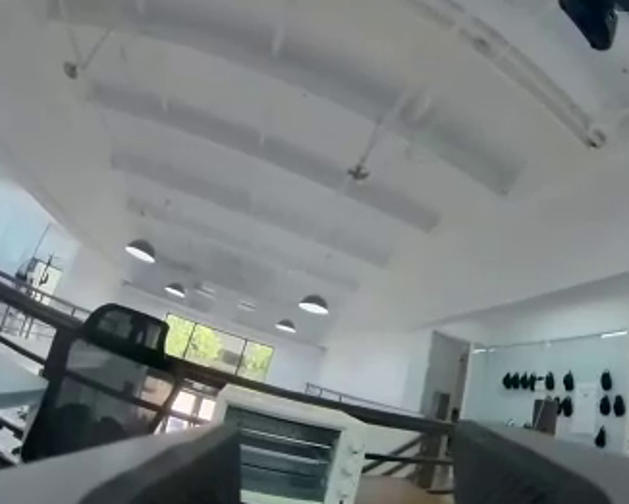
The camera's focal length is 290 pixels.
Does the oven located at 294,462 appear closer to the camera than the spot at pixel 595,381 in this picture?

Yes

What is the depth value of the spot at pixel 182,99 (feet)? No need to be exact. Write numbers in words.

Eleven feet

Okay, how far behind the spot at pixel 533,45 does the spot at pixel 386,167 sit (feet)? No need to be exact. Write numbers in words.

Seven feet

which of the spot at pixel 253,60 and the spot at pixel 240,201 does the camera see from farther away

The spot at pixel 240,201

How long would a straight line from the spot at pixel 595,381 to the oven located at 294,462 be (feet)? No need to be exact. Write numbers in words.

Fourteen feet

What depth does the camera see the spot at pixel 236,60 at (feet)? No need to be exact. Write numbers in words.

Eight feet

